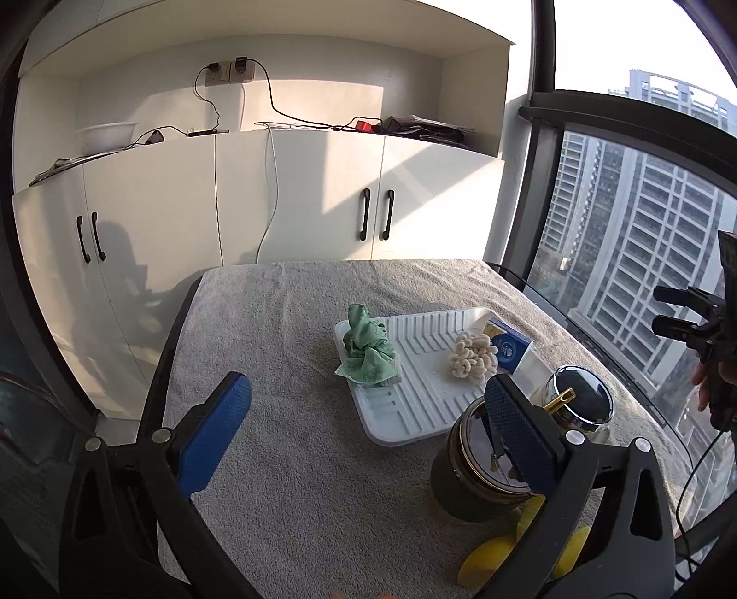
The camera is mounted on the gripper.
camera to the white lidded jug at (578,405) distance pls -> Approximately 7 inches.
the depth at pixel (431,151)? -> Approximately 25 inches.
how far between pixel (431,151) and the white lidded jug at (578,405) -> Approximately 26 inches.
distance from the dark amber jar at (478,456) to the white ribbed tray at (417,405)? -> Approximately 7 inches.
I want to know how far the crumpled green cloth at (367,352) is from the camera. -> Approximately 12 inches.
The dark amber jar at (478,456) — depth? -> Approximately 6 inches.
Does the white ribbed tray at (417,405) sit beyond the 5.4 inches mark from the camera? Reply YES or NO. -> YES.
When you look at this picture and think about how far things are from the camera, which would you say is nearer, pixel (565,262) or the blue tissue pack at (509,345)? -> The blue tissue pack at (509,345).
